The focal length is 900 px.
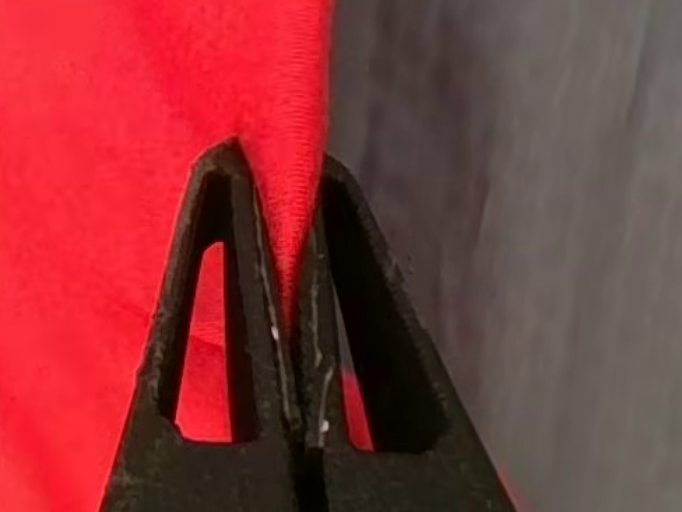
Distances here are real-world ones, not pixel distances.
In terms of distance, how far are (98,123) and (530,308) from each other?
0.310 feet

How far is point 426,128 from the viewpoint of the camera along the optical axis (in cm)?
18.4

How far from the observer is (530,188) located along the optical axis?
0.600 feet

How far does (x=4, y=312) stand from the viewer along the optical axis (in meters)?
0.193

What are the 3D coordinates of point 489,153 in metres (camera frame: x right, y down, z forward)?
(0.028, -0.020, 0.183)

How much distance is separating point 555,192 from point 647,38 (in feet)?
0.107

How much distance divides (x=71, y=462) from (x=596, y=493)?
111mm

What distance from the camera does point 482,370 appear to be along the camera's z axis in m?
0.194

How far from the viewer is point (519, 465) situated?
0.646 feet

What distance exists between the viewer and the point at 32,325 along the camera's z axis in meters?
0.192

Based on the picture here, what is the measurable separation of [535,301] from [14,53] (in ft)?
0.386

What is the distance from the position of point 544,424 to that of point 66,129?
0.378 ft

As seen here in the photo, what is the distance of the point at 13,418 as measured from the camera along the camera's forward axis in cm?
20.0

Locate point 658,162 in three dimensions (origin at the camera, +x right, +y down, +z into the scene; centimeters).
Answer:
(5.8, -1.8, 17.8)

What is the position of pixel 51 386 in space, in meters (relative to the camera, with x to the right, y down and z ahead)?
(-0.065, 0.029, 0.195)

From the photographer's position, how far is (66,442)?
0.198 meters

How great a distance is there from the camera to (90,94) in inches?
6.99
